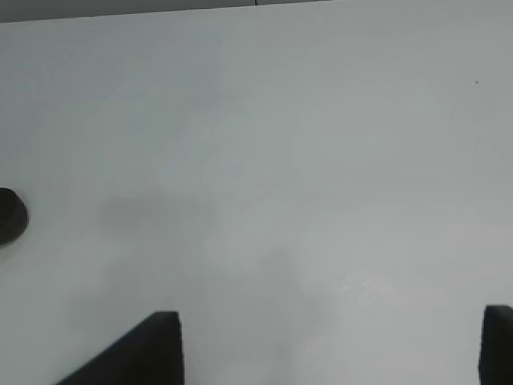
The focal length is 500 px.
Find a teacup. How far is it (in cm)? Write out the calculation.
Position in the image: (9, 217)
Edges: (13, 191), (13, 241)
Size in pixels = 241 - 191 = 50 px
Actual size ≈ 4.1 cm
Depth = focal length × actual size / size in pixels = 500 × 4.1 / 50 = 41.0 cm
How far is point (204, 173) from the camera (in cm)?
45.8
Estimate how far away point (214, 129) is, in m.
0.492
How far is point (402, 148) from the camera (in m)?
0.471
